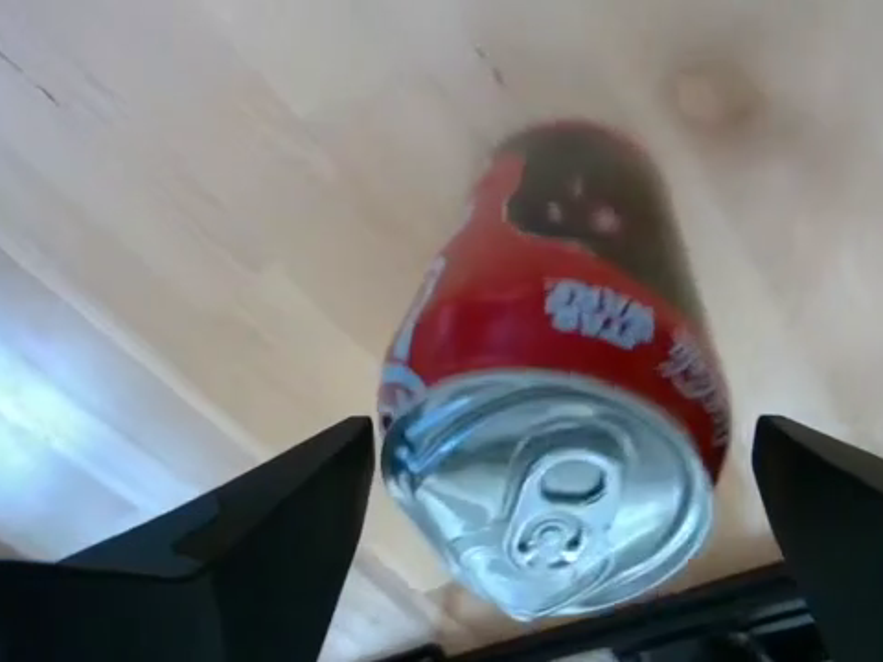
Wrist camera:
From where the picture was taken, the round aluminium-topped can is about 10 centimetres away.
